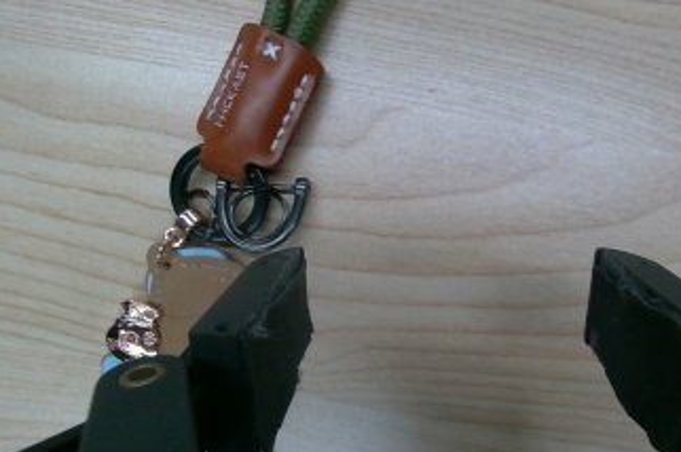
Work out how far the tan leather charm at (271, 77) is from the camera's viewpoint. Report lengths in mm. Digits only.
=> 117
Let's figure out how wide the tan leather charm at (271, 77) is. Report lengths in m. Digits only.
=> 0.023
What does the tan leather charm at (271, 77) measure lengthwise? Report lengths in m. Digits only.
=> 0.039
